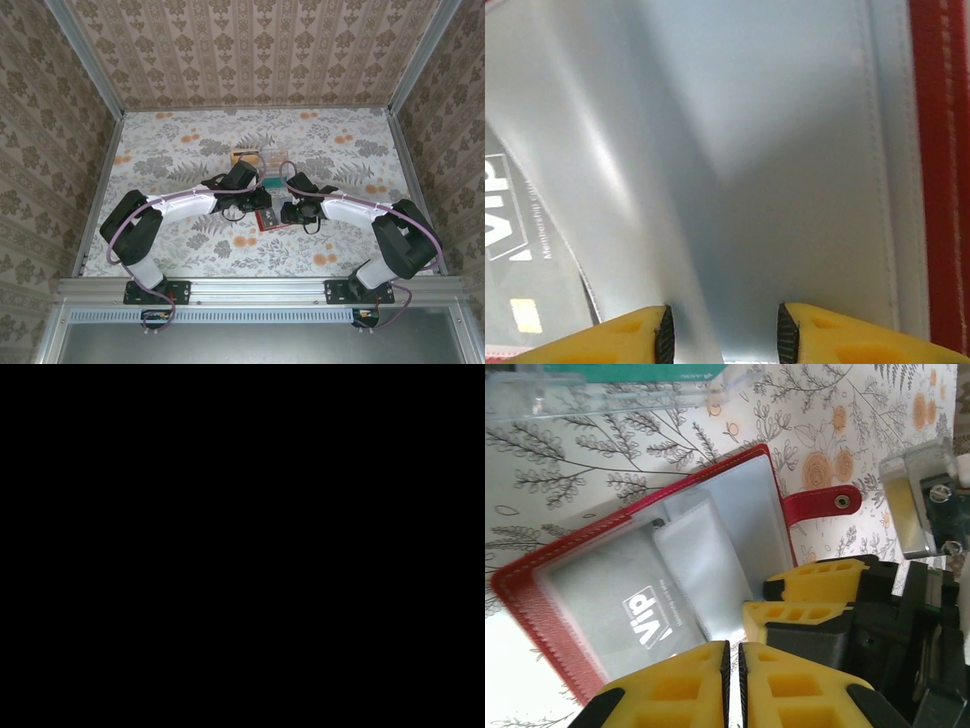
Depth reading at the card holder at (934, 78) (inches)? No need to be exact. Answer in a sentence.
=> As far as I can tell, the card holder at (934, 78) is 3 inches from the camera.
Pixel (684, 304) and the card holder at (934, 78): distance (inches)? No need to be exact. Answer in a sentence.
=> The estimated distance from the card holder at (934, 78) to pixel (684, 304) is 3 inches.
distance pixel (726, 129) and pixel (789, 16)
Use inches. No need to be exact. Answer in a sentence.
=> A straight line from pixel (726, 129) to pixel (789, 16) would be 1 inch long.
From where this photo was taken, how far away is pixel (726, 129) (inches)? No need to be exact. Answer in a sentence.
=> Seen from the camera, pixel (726, 129) lies at a depth of 3 inches.
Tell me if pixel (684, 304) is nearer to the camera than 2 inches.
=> No
